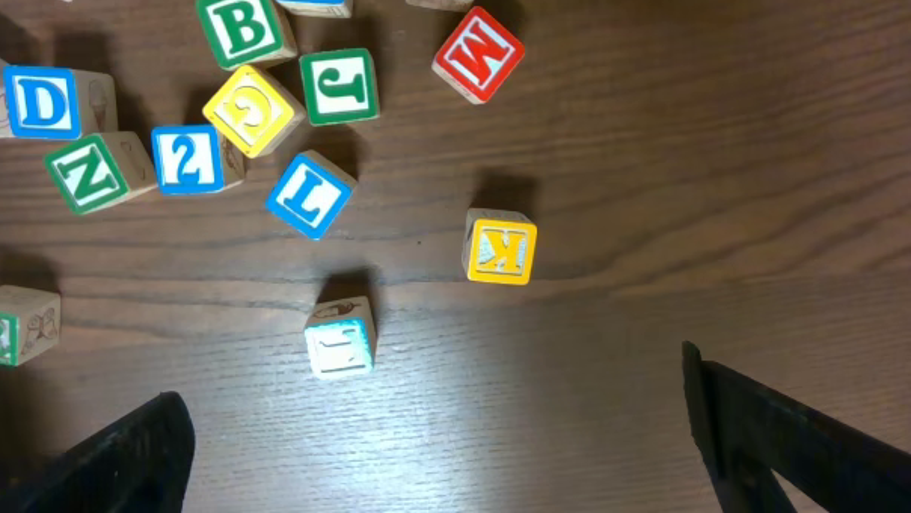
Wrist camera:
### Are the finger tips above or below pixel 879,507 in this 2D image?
above

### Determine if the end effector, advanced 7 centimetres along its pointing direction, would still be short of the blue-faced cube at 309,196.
yes

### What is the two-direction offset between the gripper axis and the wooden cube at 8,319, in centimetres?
20.2 centimetres to the left, then 6.1 centimetres down

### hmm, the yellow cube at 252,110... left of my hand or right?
left

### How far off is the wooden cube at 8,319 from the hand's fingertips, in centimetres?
24.4 centimetres

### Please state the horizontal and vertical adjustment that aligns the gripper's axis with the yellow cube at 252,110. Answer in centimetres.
7.6 centimetres to the left, then 3.3 centimetres up

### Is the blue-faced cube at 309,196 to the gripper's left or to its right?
left

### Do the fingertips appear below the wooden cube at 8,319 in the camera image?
yes

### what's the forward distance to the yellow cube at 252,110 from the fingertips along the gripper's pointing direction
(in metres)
0.146 metres

